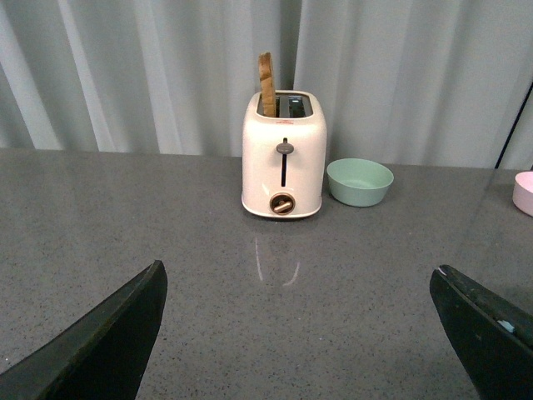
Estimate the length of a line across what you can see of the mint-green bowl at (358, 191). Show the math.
Physical size: about 11.4 cm
Edges: (329, 182), (391, 182)
Size in pixels = 391 - 329 = 62 px
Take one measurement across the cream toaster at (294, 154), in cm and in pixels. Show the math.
Physical size: about 12.4 cm
Edges: (242, 154), (324, 155)
Size in pixels = sqrt((324 - 242)^2 + (155 - 154)^2) = 82 px
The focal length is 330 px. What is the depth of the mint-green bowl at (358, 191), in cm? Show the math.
Distance = focal length * physical size / size in pixels = 330 * 11.4 / 62 = 60.7 cm
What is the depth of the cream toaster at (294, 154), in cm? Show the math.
Distance = focal length * physical size / size in pixels = 330 * 12.4 / 82 = 49.9 cm
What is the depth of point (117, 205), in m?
0.594
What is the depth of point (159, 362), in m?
0.335
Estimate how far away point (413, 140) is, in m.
0.729
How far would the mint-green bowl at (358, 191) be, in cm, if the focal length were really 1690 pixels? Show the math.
Distance = focal length * physical size / size in pixels = 1690 * 11.4 / 62 = 310.7 cm
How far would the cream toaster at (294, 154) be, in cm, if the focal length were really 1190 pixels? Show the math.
Distance = focal length * physical size / size in pixels = 1190 * 12.4 / 82 = 180.0 cm
